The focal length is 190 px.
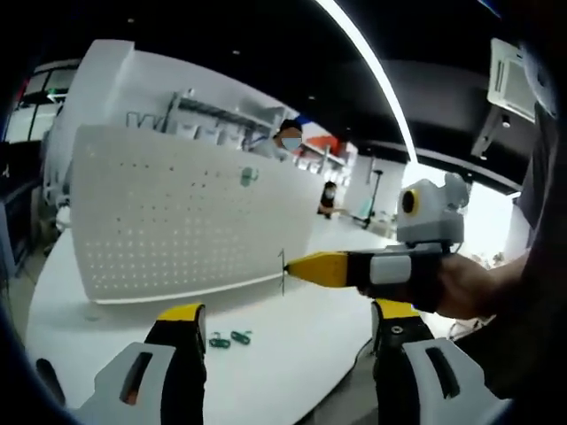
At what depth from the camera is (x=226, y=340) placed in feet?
0.966

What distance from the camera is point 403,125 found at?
2.596 metres

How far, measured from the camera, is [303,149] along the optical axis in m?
3.805

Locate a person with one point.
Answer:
(288, 139)

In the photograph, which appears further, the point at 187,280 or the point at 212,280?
the point at 212,280

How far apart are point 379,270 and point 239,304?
0.420 meters

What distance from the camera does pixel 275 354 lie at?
309 millimetres

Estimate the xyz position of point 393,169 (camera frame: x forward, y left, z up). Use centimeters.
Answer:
(489.6, -324.0, 142.1)

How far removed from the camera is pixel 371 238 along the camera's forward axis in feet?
5.358

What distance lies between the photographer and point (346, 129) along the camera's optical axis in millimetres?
4099

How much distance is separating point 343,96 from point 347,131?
1.576m

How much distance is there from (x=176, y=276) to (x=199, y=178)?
23.4 cm

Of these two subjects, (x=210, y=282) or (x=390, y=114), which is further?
(x=390, y=114)

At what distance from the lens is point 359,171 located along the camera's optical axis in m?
5.178

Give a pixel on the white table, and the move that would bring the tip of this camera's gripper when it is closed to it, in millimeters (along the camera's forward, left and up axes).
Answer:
(292,353), offset (195, -16, -237)

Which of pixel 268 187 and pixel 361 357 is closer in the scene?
pixel 361 357

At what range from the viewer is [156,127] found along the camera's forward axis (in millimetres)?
1926

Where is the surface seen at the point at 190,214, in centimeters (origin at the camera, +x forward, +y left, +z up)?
(36.1, 20.3, 0.4)

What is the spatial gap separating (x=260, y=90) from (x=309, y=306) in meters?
3.489
